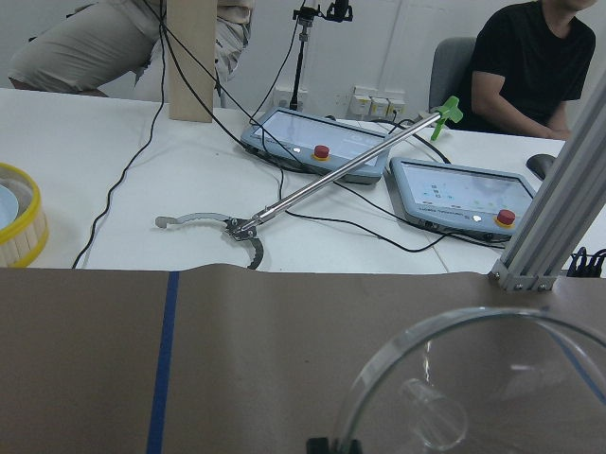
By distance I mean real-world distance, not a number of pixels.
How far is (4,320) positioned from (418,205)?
630 mm

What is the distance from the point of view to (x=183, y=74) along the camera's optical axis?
925 millimetres

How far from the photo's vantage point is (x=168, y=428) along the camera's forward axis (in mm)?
316

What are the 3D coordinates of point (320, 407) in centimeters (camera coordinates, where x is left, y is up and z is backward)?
(-1.4, -14.1, -34.9)

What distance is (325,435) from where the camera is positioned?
0.330 meters

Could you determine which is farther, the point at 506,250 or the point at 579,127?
the point at 506,250

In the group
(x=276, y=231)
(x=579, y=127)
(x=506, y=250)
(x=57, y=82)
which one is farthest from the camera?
(x=57, y=82)

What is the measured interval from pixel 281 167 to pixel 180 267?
1.139 ft

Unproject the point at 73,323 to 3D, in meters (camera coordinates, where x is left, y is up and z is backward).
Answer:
(0.196, -0.080, -0.375)

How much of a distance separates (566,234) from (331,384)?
288 millimetres

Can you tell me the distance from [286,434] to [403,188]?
0.593 m

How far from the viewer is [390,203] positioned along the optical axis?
837 millimetres

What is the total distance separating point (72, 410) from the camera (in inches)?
12.41

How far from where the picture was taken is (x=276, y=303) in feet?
1.421

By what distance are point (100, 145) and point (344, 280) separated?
611 millimetres

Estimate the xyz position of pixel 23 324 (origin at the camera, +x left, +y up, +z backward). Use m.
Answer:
(0.233, -0.080, -0.366)

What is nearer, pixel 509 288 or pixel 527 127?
pixel 509 288

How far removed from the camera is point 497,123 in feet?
5.437

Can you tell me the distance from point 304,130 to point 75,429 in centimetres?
77.8

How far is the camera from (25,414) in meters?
0.307

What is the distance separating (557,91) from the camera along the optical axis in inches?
66.19

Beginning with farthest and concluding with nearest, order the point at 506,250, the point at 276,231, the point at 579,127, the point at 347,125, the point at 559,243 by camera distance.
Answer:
the point at 347,125 > the point at 276,231 > the point at 506,250 > the point at 559,243 > the point at 579,127

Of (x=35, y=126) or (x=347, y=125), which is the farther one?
(x=347, y=125)
